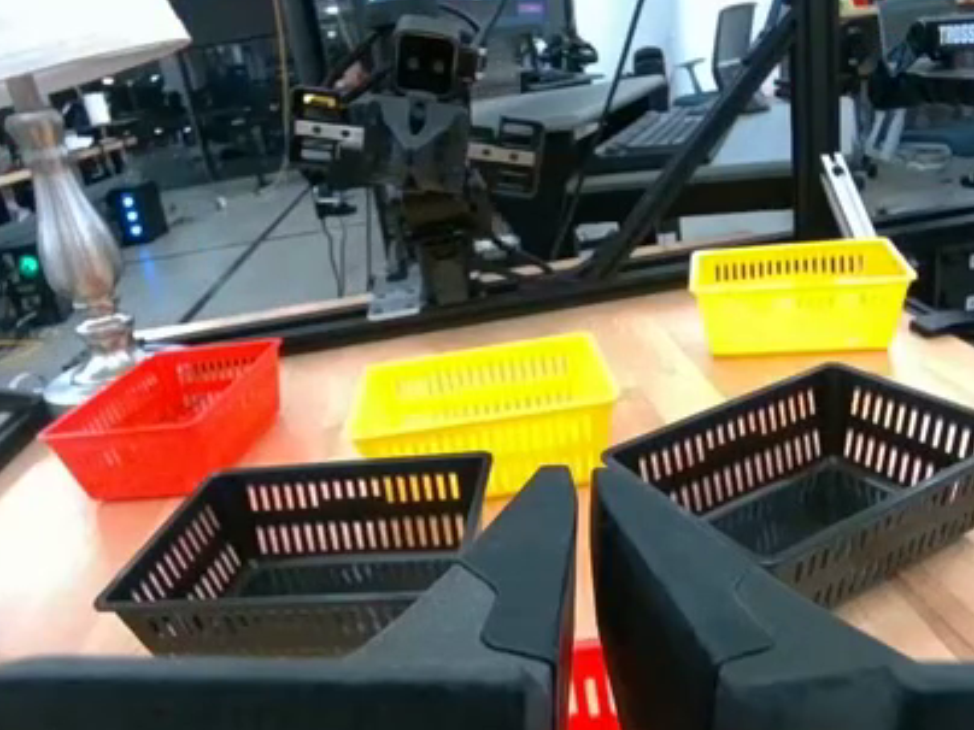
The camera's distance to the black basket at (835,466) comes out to 0.42m.
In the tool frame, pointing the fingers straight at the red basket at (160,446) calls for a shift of 0.23m to the left and 0.15m down.
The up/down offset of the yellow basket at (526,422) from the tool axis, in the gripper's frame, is 0.11m down.
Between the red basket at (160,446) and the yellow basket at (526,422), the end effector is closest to the yellow basket.
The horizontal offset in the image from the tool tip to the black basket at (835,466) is 0.17m to the right.
